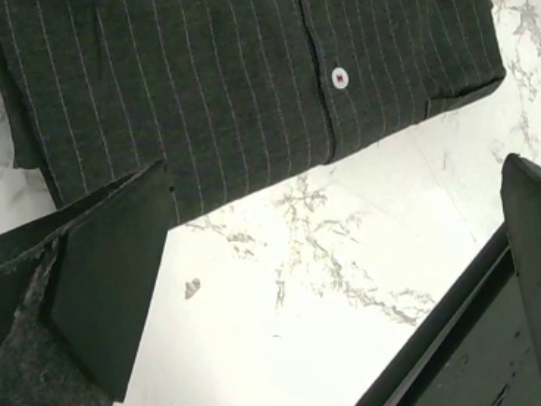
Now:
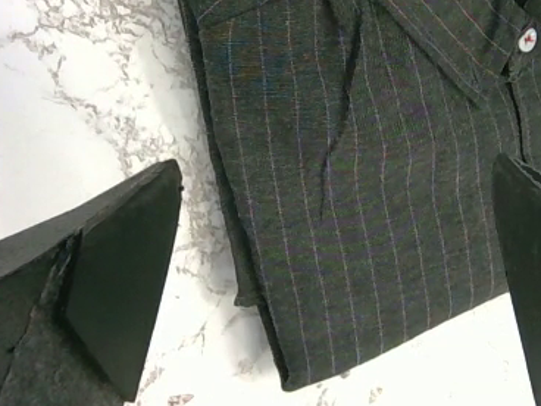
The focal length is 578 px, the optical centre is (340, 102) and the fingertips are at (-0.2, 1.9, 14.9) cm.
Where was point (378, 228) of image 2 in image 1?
[162, 90]
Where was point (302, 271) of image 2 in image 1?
[82, 129]
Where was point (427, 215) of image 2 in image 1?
[213, 80]
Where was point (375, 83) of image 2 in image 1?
out of view
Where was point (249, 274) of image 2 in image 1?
[26, 133]
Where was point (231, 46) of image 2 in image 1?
out of view
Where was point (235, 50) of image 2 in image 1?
out of view
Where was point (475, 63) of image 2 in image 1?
out of view
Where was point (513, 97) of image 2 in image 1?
out of view
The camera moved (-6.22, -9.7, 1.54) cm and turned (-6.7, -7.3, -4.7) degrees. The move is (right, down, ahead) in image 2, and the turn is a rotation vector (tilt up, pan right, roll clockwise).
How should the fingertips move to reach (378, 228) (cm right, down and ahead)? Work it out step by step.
In image 1: (162, 90)
Lens distortion: small
Corrected for the turn = (162, 90) rotated by (6.7, 7.3, 4.7) degrees = (243, 12)
Parallax in y = 12 - 228 = -216 px
Pixels from centre = 12 - 102 = -90 px
Depth = (focal length * move down - pixels from centre * move ahead) / parallax = (578 * (-9.7) - (-90) * 1.54) / (-216) = (-5606.6 - (-138.6)) / (-216) = -5468 / (-216) = 25.3 cm
Right of the camera = (x - centre x) * depth / focal length = (378 - 340) * 25.3 / 578 = 1.7 cm
Down from the camera = (y - centre y) * depth / focal length = (228 - 102) * 25.3 / 578 = 5.5 cm
From the fingertips = (right, down, depth) - fingertips = (1.7, 5.5, 25.3) - (-0.2, 1.9, 14.9) = (1.9, 3.6, 10.4) cm
Between the fingers? no
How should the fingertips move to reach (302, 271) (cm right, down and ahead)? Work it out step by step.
In image 1: (82, 129)
Lens distortion: small
Corrected for the turn = (82, 129) rotated by (6.7, 7.3, 4.7) degrees = (167, 44)
Parallax in y = 44 - 271 = -227 px
Pixels from centre = 44 - 102 = -58 px
Depth = (focal length * move down - pixels from centre * move ahead) / parallax = (578 * (-9.7) - (-58) * 1.54) / (-227) = (-5606.6 - (-89.32)) / (-227) = -5517.28 / (-227) = 24.3 cm
Right of the camera = (x - centre x) * depth / focal length = (302 - 340) * 24.3 / 578 = -1.6 cm
Down from the camera = (y - centre y) * depth / focal length = (271 - 102) * 24.3 / 578 = 7.1 cm
From the fingertips = (right, down, depth) - fingertips = (-1.6, 7.1, 24.3) - (-0.2, 1.9, 14.9) = (-1.4, 5.2, 9.4) cm
Between the fingers? no
